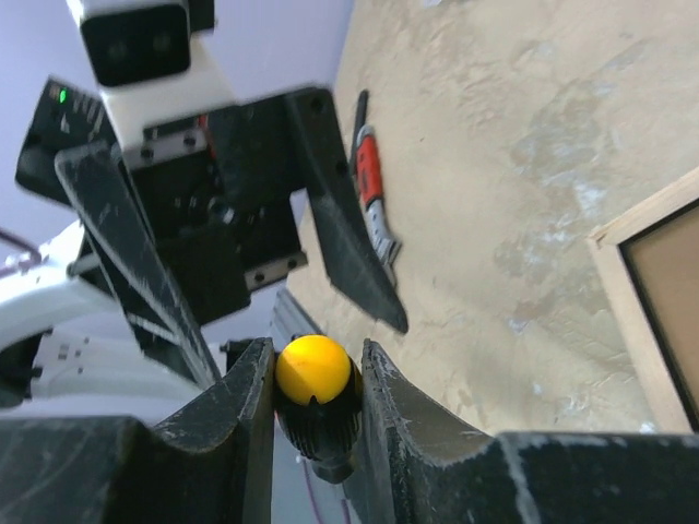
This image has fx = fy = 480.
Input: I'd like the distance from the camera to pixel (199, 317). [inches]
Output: 9.4 in
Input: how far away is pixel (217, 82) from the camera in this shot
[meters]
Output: 0.225 m
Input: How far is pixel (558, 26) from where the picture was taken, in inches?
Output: 14.3 in
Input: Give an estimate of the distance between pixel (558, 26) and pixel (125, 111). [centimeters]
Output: 32.0 cm
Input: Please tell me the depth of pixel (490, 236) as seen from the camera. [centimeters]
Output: 39.3 cm
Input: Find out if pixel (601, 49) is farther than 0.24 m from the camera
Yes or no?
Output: yes
